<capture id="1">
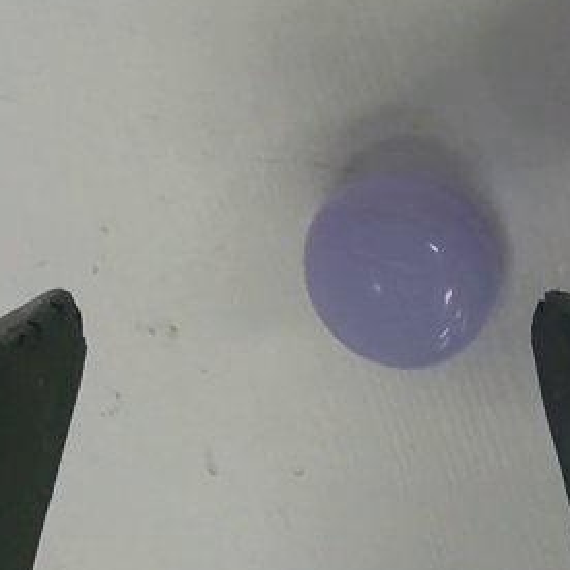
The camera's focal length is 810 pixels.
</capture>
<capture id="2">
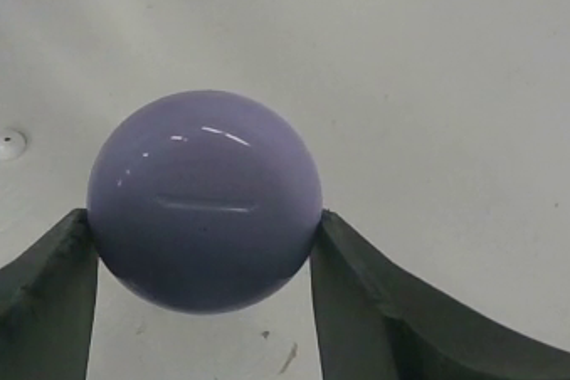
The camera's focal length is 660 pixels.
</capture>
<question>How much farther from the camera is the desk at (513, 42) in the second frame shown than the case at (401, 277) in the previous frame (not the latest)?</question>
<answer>19.9 centimetres</answer>
